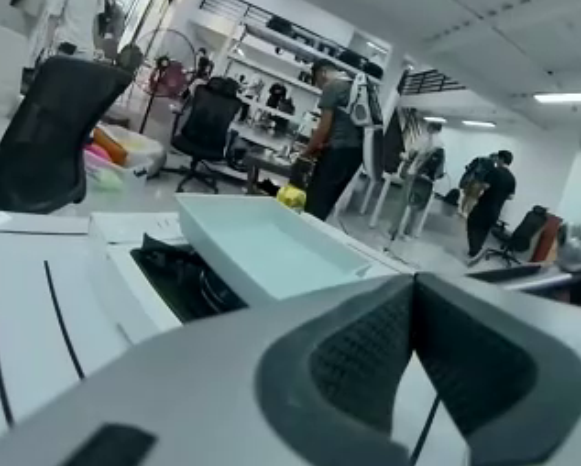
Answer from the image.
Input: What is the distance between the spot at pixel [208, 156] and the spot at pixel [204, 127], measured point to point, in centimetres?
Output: 34.9
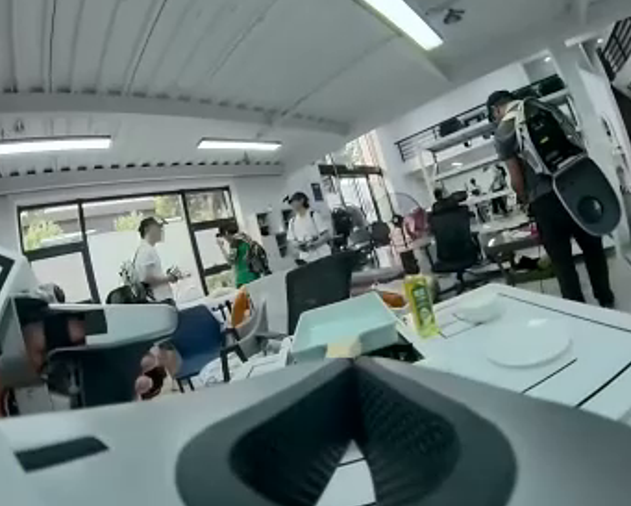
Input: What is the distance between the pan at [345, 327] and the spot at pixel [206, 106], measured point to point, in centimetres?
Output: 313.9
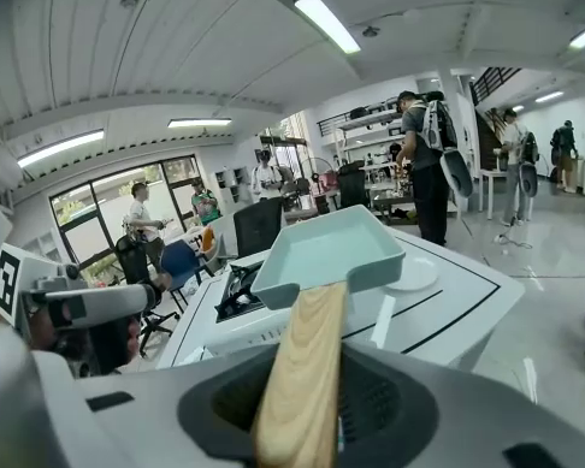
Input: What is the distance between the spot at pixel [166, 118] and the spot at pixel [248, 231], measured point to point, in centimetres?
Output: 318.0
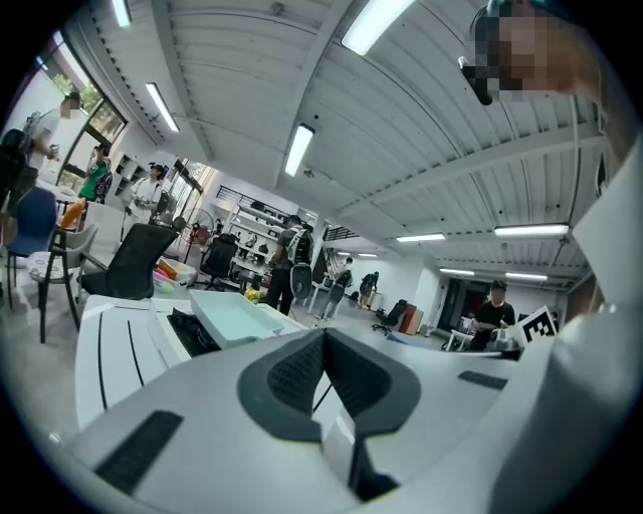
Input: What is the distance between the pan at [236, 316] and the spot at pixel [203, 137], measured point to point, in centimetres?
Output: 389.6
